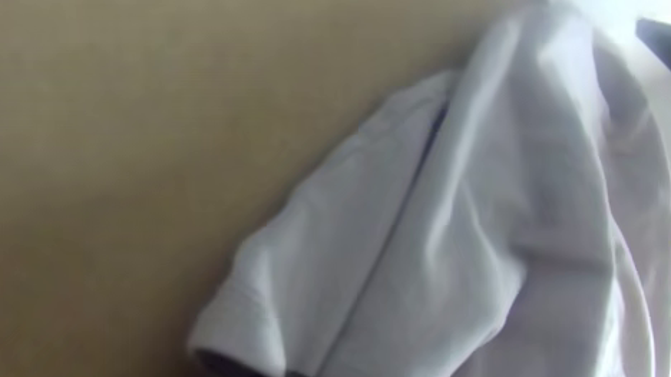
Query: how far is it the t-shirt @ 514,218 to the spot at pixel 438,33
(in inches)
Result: About 4 inches.
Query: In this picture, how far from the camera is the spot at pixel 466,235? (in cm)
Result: About 18 centimetres.
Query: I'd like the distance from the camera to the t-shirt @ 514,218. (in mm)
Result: About 207 millimetres.
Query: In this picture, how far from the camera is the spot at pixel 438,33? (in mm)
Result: About 226 millimetres.
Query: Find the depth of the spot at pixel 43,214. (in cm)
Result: About 10 centimetres.
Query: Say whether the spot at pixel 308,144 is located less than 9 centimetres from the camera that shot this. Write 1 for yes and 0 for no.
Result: 0
